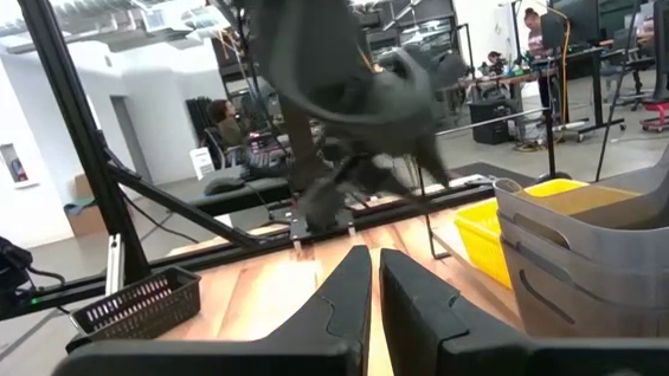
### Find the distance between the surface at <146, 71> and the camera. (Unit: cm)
451.3 centimetres

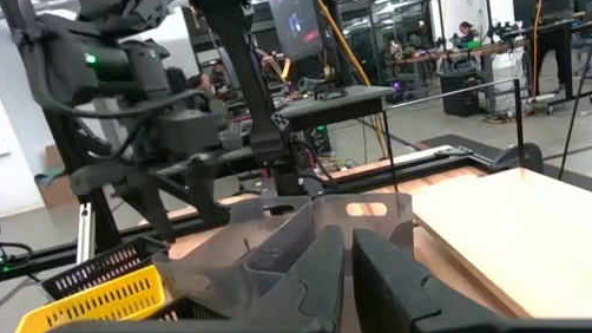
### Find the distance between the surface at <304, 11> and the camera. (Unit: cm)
113.4 centimetres

